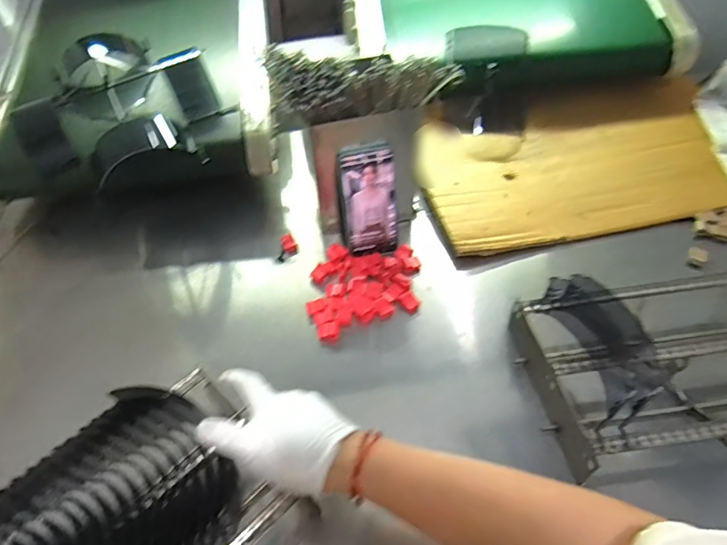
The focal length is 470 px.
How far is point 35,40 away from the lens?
2.795ft

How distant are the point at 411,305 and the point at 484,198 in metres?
0.237

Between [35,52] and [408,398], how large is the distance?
4.251ft

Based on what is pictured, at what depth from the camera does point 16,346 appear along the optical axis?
2.034ft

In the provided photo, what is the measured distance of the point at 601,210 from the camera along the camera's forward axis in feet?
2.611

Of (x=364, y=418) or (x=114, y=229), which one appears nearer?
(x=114, y=229)

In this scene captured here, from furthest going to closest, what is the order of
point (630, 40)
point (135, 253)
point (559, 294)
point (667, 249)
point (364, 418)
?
point (364, 418), point (630, 40), point (135, 253), point (667, 249), point (559, 294)

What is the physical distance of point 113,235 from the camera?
82.0cm

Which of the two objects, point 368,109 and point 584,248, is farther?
point 584,248

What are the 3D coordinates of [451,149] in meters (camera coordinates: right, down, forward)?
(0.140, -0.199, 0.772)

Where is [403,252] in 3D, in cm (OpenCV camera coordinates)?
(5.8, -3.0, 70.8)

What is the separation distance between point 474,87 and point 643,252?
43.4 cm

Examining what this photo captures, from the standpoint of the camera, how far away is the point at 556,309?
1.893 ft

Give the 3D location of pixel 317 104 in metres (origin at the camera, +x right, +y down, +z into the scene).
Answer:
(-0.054, -0.191, 0.534)

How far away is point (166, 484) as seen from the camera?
0.422 meters

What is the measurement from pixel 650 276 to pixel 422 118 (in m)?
0.452

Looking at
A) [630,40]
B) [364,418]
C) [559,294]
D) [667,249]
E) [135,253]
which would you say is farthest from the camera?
[364,418]

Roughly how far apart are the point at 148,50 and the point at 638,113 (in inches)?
36.29

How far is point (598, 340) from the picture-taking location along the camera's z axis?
0.560m

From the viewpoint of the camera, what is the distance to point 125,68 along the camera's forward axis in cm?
75.7

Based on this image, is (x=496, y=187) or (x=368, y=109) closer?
(x=368, y=109)

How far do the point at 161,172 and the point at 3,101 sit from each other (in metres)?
0.337

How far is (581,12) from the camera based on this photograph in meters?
1.022
